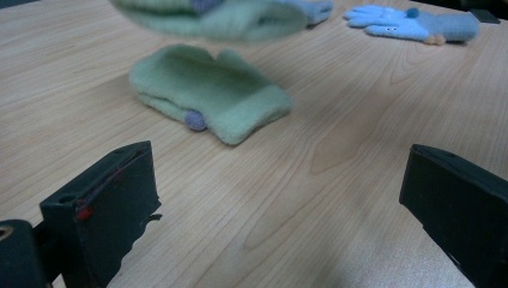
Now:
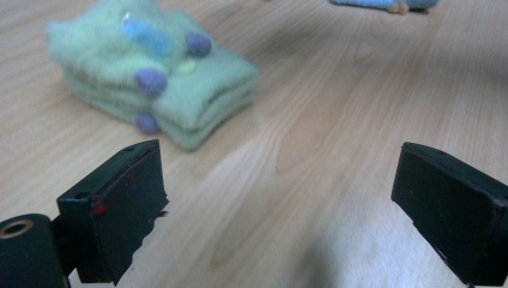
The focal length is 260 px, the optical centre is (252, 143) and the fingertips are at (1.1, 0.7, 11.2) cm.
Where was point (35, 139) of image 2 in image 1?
[99, 130]
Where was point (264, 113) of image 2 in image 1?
[300, 122]
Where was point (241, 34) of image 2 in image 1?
[281, 57]
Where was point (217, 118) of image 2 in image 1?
[257, 125]
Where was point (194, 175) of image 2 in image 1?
[233, 169]
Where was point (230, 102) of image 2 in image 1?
[270, 116]
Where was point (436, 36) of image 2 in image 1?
[475, 65]
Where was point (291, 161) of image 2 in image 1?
[325, 164]
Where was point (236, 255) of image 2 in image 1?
[268, 242]
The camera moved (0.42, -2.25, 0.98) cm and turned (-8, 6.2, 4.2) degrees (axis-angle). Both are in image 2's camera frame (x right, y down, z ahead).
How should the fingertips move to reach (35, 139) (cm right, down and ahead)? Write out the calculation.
Same point in image 1: (99, 130)
Lens distortion: small
Without the rotation = (99, 130) rotated by (8, -6.2, -4.2) degrees = (54, 104)
Shift in y = 104 - 139 = -35 px
Pixels from centre = 104 - 143 = -39 px
Depth = (focal length · move down - pixels from centre · move ahead) / shift = (260 · (-2.25) - (-39) · 0.98) / (-35) = (-585 - (-38.22)) / (-35) = -546.78 / (-35) = 15.6 cm
Right of the camera ≈ -13.2 cm
Down from the camera ≈ -0.2 cm
Offset = (right, down, depth) - fingertips = (-13.2, -0.2, 15.6) - (1.1, 0.7, 11.2) = (-14.3, -0.9, 4.4) cm
Between the fingers? no
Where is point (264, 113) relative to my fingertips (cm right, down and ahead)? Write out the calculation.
Same point in image 1: (300, 122)
Lens distortion: small
Without the rotation = (300, 122) rotated by (8, -6.2, -4.2) degrees = (269, 83)
Shift in y = 83 - 113 = -30 px
Pixels from centre = 83 - 143 = -60 px
Depth = (focal length · move down - pixels from centre · move ahead) / shift = (260 · (-2.25) - (-60) · 0.98) / (-30) = (-585 - (-58.8)) / (-30) = -526.2 / (-30) = 17.5 cm
Right of the camera = (x - centre x) · depth / focal length = (264 - 252) · 17.5 / 260 = 0.8 cm
Down from the camera = (y - centre y) · depth / focal length = (113 - 143) · 17.5 / 260 = -2.0 cm
Offset = (right, down, depth) - fingertips = (0.8, -2.0, 17.5) - (1.1, 0.7, 11.2) = (-0.3, -2.7, 6.3) cm
Between the fingers? no
